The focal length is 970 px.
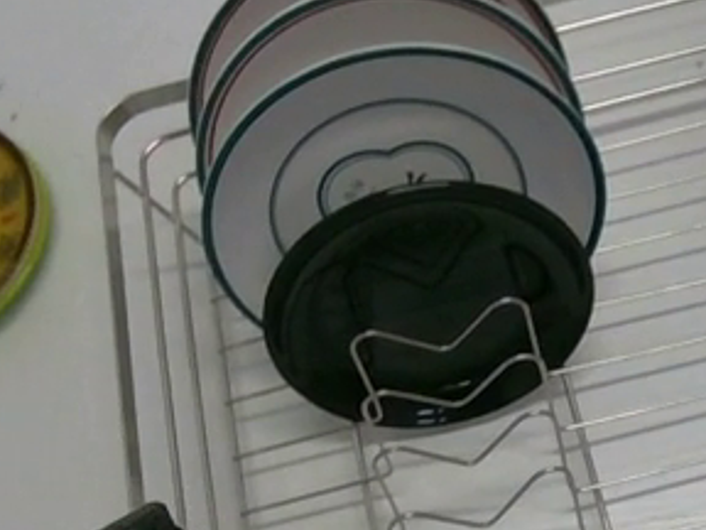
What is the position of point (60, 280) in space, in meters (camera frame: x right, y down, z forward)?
(-0.166, 0.011, 0.581)

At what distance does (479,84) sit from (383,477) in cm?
20.2

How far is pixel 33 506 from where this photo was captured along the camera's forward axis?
0.52m

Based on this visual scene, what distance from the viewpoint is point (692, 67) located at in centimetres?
55.1

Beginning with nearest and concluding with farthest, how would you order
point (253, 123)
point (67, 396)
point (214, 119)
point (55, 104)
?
point (253, 123)
point (214, 119)
point (67, 396)
point (55, 104)

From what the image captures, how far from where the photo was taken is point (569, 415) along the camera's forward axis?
0.48 meters

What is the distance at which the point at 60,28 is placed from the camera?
2.184 ft

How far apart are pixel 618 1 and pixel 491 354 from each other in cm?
25.9

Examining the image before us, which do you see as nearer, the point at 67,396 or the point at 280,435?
the point at 280,435

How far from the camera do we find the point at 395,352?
441 millimetres

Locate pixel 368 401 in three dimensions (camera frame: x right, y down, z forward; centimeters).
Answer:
(0.7, 6.0, 42.6)

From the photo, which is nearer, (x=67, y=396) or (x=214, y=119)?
(x=214, y=119)

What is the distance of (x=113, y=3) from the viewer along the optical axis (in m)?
0.67

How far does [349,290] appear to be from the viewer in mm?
419

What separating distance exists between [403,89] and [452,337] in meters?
0.11

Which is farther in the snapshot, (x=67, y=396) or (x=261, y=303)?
(x=67, y=396)

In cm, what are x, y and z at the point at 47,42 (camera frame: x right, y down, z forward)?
(-19.2, -13.9, 66.2)

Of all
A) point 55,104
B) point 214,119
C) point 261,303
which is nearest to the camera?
point 214,119

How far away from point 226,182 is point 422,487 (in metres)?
0.18

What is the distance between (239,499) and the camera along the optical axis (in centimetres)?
49.8

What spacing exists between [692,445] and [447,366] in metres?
0.13

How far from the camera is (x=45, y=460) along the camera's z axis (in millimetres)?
533

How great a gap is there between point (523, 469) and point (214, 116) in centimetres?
22.1
